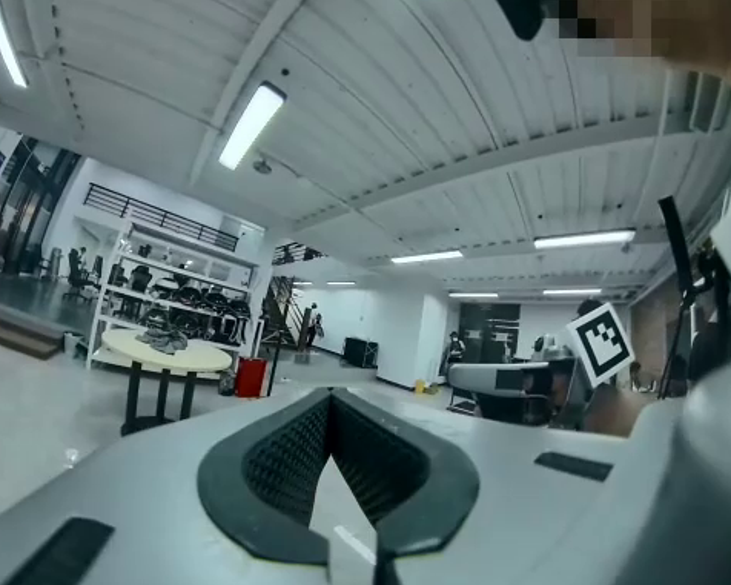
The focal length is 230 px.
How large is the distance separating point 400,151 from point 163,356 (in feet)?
8.47

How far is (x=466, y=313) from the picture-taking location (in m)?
6.71

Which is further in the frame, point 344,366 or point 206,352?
point 344,366

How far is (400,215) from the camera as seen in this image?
3.27 meters

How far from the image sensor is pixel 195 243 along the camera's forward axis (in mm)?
2434

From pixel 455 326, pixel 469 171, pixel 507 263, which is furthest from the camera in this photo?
pixel 455 326

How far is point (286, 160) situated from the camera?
2.32 meters

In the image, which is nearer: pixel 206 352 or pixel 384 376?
pixel 206 352

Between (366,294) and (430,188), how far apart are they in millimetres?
4652

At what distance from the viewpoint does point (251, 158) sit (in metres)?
2.29

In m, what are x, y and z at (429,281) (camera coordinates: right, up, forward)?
(1.594, 0.261, 5.801)

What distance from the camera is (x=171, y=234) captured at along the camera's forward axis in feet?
7.15

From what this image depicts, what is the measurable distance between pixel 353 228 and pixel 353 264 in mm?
1348

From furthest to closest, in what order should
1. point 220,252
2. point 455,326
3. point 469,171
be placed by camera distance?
point 455,326 → point 220,252 → point 469,171

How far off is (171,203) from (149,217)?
0.90 metres

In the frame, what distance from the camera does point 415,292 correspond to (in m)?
5.78

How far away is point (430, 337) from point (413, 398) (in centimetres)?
170.3

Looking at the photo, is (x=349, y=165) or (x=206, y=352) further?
(x=349, y=165)

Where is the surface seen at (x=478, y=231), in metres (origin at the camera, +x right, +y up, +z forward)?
(1.701, 0.892, 3.313)

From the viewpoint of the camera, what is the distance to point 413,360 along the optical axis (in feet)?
17.94

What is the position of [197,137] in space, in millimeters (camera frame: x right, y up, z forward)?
(-1829, 1760, 1849)

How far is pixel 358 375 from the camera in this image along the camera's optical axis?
5.51m

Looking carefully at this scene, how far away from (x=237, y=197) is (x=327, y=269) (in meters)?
3.42
